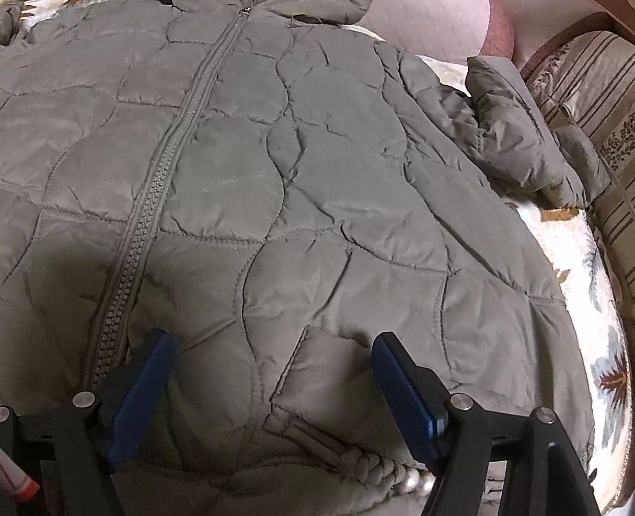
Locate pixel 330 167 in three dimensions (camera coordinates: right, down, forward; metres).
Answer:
(0.008, -0.051, 0.177)

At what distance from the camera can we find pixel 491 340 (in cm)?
14.6

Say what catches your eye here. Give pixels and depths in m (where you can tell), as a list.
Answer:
- large olive-grey quilted hooded jacket (256,180): 0.156 m
- leaf-patterned blanket (591,296)

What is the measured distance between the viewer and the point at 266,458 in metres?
0.09

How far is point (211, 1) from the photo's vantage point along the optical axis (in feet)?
0.83

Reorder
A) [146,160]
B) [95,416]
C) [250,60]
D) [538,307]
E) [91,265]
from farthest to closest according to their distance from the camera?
1. [250,60]
2. [538,307]
3. [146,160]
4. [91,265]
5. [95,416]

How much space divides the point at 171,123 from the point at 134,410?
159 mm

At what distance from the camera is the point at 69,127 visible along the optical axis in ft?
0.44

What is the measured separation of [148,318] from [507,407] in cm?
16.8

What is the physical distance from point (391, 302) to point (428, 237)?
51mm

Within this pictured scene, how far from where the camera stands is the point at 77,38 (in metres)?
0.18

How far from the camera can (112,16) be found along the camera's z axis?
8.19 inches

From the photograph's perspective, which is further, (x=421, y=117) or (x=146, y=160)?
(x=421, y=117)

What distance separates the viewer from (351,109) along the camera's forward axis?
225 millimetres

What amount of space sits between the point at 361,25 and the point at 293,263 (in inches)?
19.62

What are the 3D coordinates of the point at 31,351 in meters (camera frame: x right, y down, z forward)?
(-0.100, 0.035, 0.077)

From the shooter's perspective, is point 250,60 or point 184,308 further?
point 250,60

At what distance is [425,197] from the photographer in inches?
7.51
